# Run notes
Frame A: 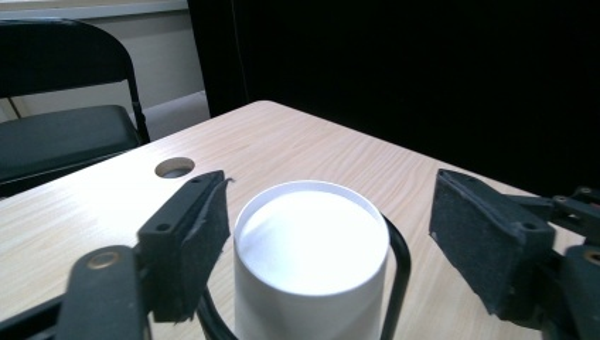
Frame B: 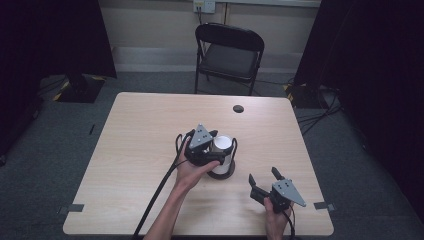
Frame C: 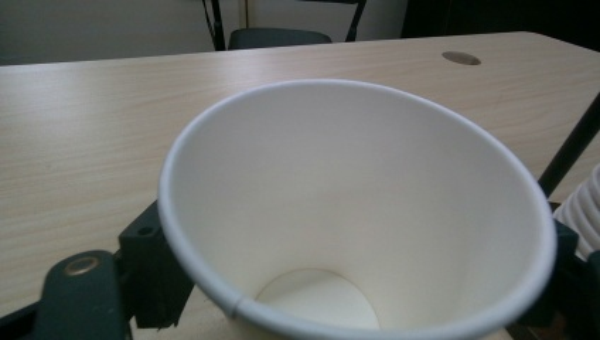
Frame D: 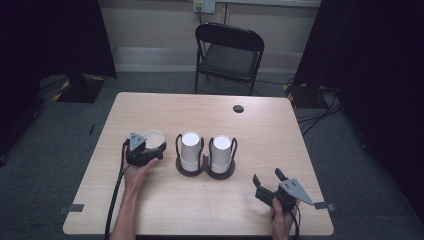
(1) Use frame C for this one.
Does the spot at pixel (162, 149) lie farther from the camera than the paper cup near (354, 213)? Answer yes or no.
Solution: yes
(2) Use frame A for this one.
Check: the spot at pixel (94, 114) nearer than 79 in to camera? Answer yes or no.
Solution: yes
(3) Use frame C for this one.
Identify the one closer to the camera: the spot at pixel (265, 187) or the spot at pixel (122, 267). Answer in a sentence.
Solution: The nearer one is the spot at pixel (122, 267).
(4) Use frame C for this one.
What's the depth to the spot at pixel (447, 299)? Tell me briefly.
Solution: 3.2 in.
